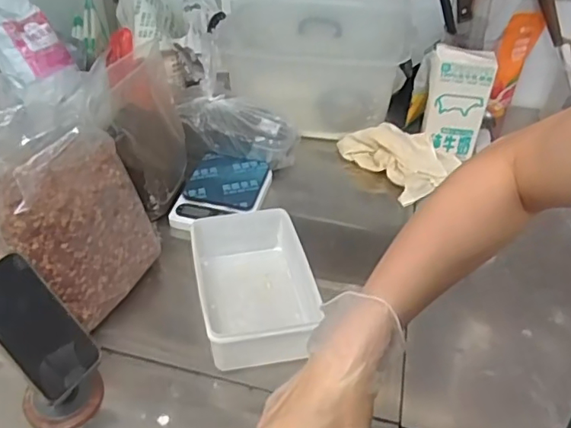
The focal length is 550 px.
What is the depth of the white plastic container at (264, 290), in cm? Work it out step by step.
Endpoints: (247, 212), (271, 364)
Real size ≈ 21.2 cm
Size in pixels = √((271 − 247)² + (364 − 212)²) = 154 px
Depth = focal length × real size / size in pixels = 550 × 21.2 / 154 = 75.7 cm
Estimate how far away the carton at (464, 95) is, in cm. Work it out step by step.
Endpoints: (478, 51), (461, 160)
Real size ≈ 19.8 cm
Size in pixels = √((478 − 461)² + (160 − 51)²) = 110 px
Depth = focal length × real size / size in pixels = 550 × 19.8 / 110 = 99.0 cm
